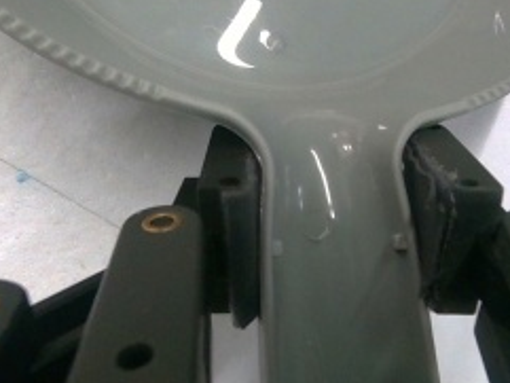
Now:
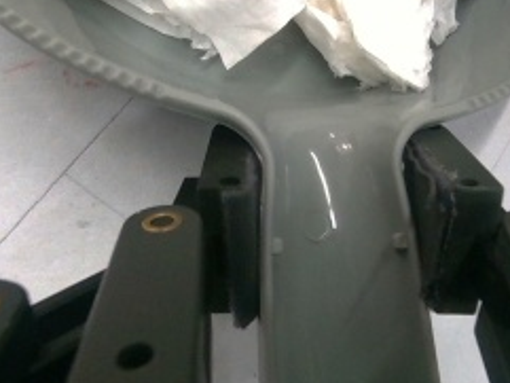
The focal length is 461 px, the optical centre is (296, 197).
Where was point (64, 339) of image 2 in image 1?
on the gripper
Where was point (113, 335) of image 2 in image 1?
on the gripper
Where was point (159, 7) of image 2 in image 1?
out of view
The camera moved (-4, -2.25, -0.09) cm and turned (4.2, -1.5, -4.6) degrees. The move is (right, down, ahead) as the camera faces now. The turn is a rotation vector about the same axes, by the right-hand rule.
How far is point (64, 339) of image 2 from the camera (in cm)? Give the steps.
In image 1: it moves with the camera, so can't triangulate
Depth: about 6.6 cm
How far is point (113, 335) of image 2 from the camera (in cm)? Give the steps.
In image 1: it moves with the camera, so can't triangulate
Depth: about 5.4 cm
